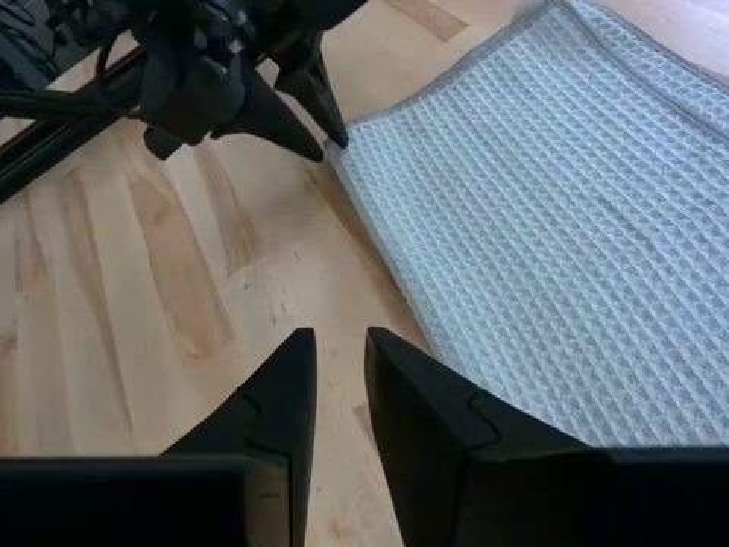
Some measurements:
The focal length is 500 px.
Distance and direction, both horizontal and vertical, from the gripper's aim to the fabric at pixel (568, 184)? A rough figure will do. 14 cm to the right; 0 cm up
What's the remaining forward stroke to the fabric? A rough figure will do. 18 cm
